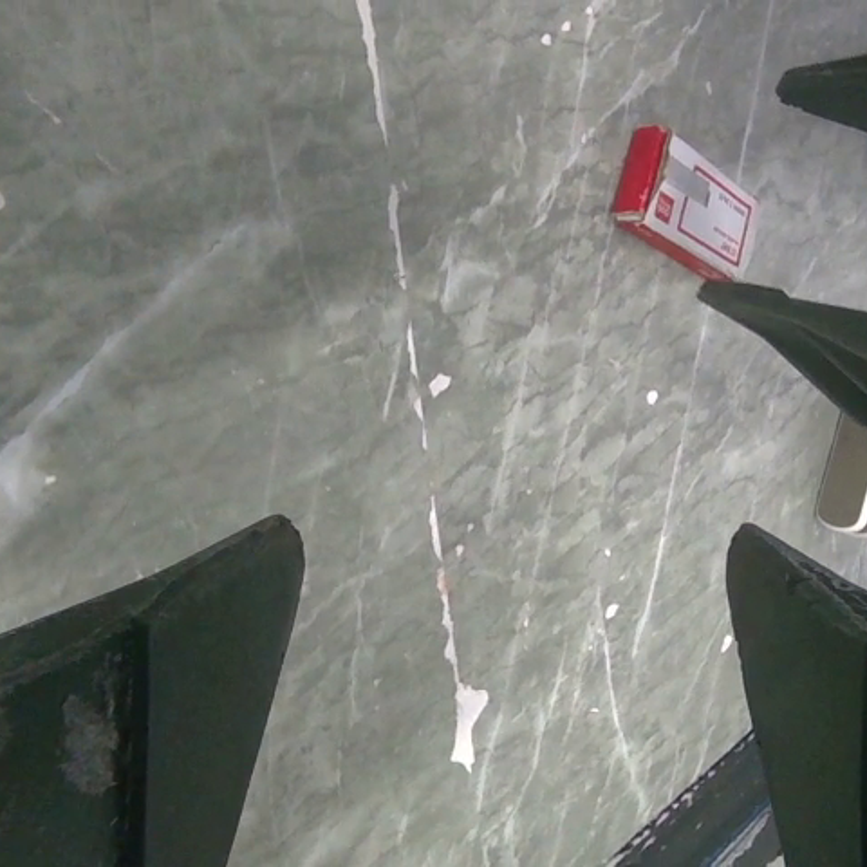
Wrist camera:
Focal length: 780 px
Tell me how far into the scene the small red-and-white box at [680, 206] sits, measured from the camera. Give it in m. 0.303
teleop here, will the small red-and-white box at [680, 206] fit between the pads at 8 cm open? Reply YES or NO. YES.
